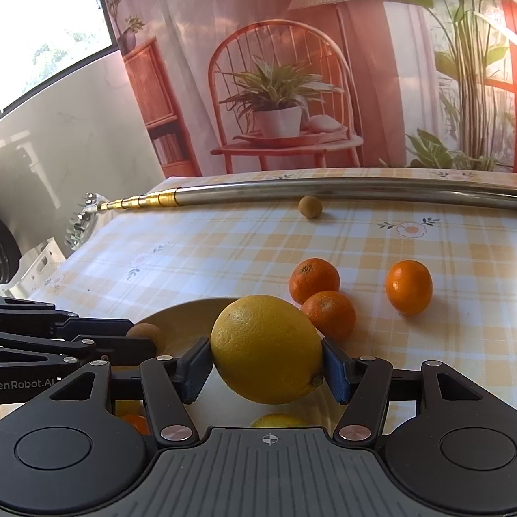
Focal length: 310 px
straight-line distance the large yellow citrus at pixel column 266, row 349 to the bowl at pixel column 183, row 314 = 13 centimetres
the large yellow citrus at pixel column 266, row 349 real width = 5 centimetres
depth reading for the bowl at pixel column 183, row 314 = 23 centimetres
